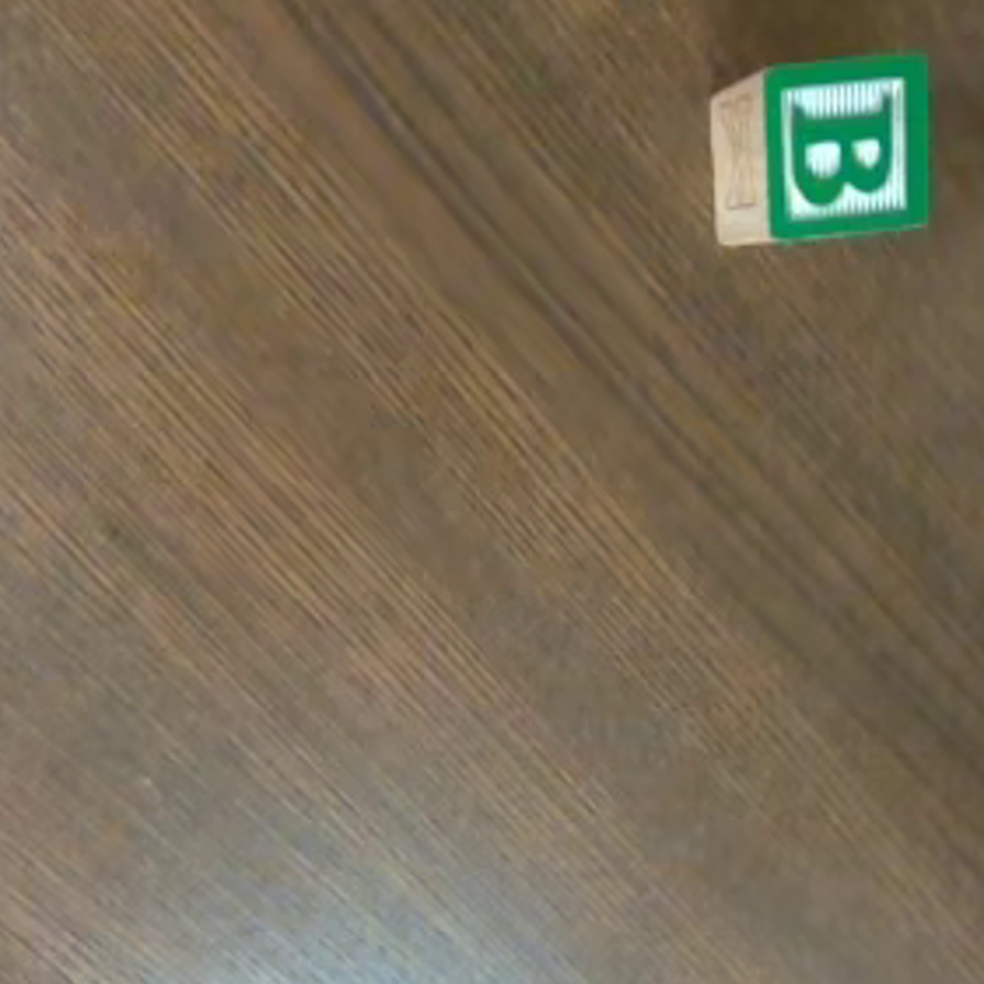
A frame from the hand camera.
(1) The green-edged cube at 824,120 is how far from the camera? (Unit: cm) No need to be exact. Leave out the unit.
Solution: 20
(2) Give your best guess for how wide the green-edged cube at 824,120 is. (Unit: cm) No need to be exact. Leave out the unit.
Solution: 4
